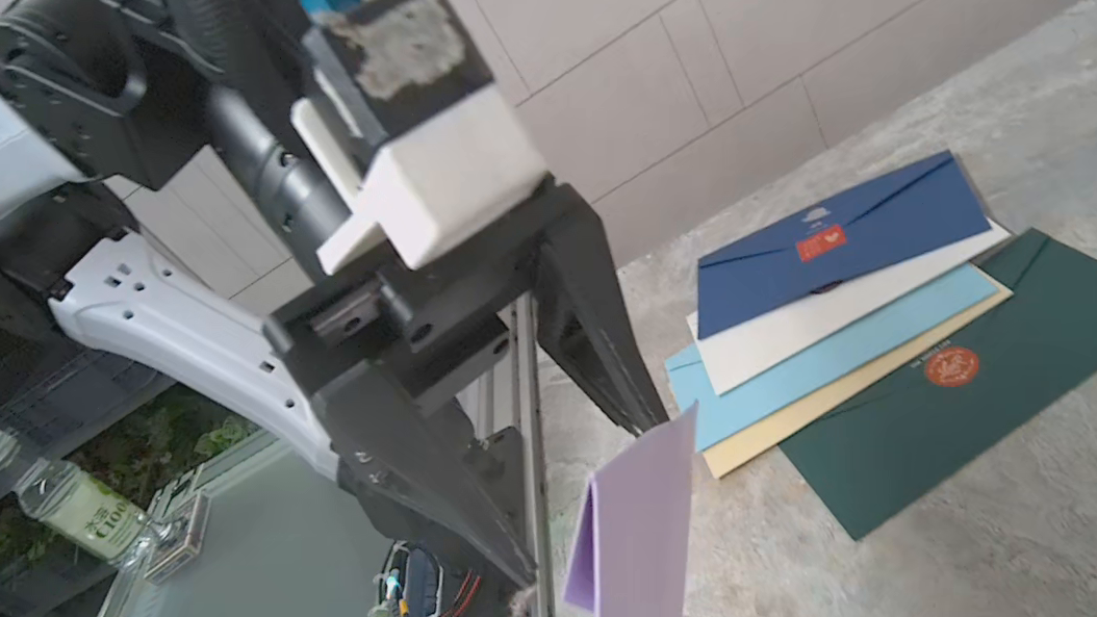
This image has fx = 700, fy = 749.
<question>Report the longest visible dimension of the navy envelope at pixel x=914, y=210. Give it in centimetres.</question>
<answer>22.5cm</answer>
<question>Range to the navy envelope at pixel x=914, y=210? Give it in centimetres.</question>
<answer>54.3cm</answer>
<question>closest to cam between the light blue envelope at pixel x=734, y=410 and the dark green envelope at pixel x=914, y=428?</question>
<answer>the dark green envelope</answer>
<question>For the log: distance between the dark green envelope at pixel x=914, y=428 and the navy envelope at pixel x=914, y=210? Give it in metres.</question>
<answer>0.188m</answer>
